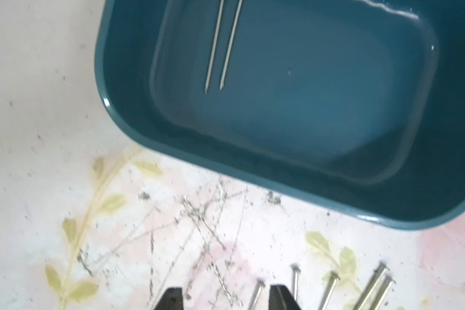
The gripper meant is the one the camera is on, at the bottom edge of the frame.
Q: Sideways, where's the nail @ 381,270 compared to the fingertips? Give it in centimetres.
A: About 13.0 cm to the right.
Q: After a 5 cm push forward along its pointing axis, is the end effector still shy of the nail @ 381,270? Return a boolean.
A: true
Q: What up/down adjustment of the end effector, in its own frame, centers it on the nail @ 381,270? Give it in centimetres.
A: It's 9.4 cm down in the gripper's frame.
